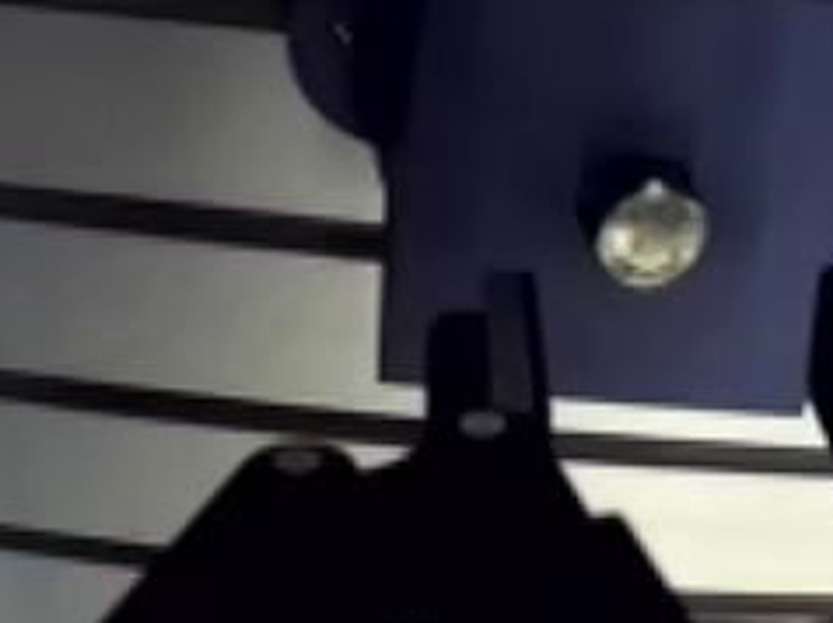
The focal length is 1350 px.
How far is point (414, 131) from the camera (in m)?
0.199
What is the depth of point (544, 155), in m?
0.202
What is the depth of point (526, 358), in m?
0.152
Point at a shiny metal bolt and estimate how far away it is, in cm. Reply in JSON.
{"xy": [652, 229], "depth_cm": 20.0}
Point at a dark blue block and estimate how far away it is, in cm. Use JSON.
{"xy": [659, 26], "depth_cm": 19.3}
